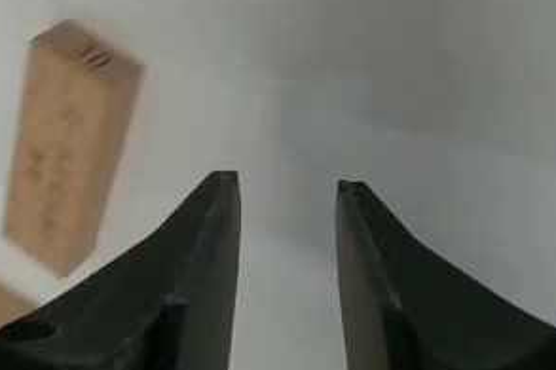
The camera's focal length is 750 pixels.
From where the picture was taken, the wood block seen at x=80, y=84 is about 180 millimeters away.
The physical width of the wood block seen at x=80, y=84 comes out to 27 millimeters.
